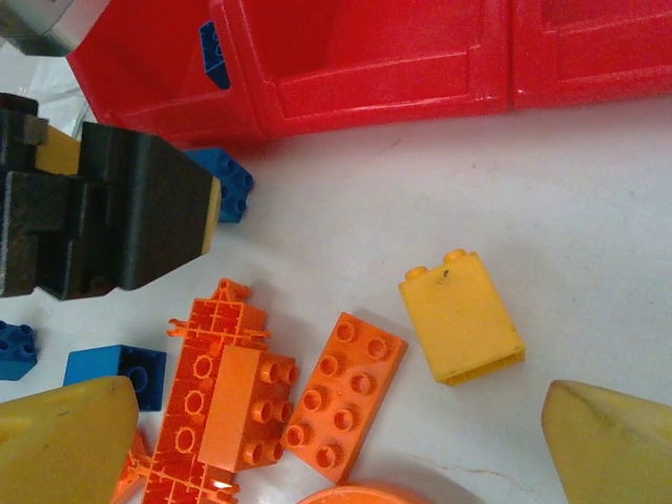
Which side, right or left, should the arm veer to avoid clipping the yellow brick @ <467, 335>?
left
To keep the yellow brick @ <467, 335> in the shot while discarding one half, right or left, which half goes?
left
